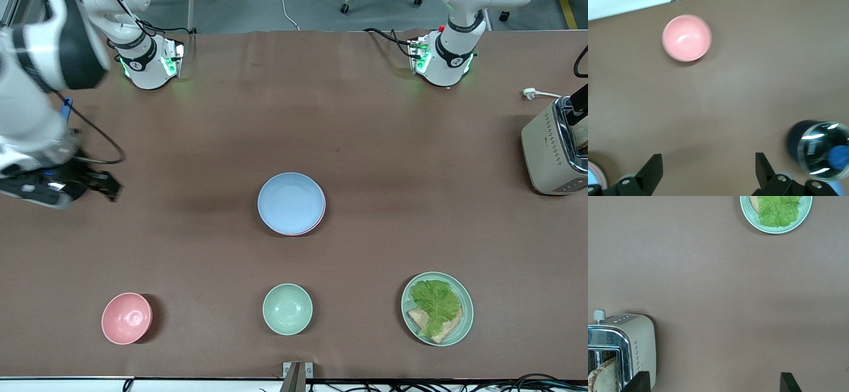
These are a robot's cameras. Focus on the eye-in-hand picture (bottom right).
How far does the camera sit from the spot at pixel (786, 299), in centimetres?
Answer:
It's about 65.6 cm away.
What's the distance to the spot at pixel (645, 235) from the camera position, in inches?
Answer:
Approximately 26.4 in.
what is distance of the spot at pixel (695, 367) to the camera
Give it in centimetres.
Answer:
About 69.7 cm.
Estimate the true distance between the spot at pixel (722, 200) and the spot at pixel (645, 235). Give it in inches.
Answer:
About 9.8 in.
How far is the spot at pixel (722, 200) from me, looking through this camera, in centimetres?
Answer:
Somewhere near 64.4 cm.
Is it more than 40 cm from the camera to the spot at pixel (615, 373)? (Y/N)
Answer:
Y.
